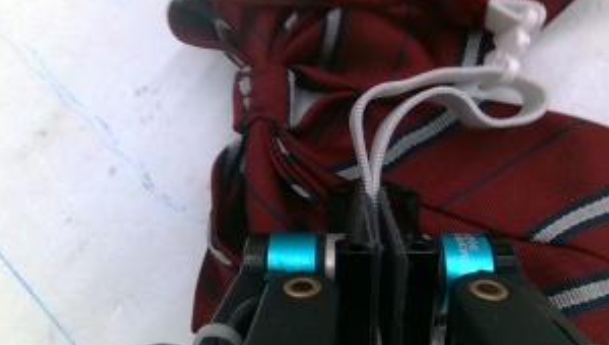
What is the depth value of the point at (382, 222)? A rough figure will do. 8 centimetres.
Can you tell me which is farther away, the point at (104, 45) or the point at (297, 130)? The point at (104, 45).
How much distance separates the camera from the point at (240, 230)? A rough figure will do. 11 centimetres.
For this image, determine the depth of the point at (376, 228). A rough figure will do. 8 centimetres.
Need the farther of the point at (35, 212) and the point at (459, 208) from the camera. The point at (35, 212).
